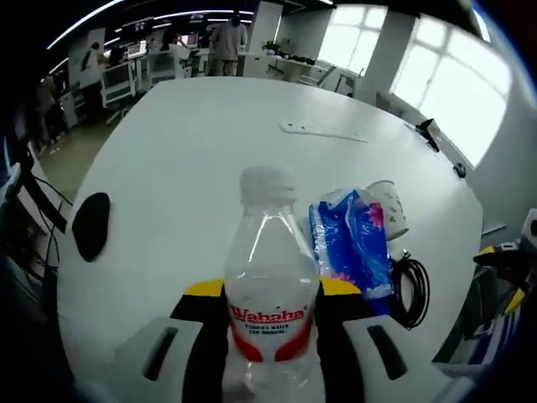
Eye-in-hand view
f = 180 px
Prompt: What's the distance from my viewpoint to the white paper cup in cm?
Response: The white paper cup appears at a camera distance of 20.5 cm.

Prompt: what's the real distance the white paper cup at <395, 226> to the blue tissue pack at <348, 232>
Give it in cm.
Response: A string stretched from the white paper cup at <395, 226> to the blue tissue pack at <348, 232> would measure 8.5 cm.

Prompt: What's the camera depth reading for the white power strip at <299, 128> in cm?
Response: The depth of the white power strip at <299, 128> is 42.2 cm.

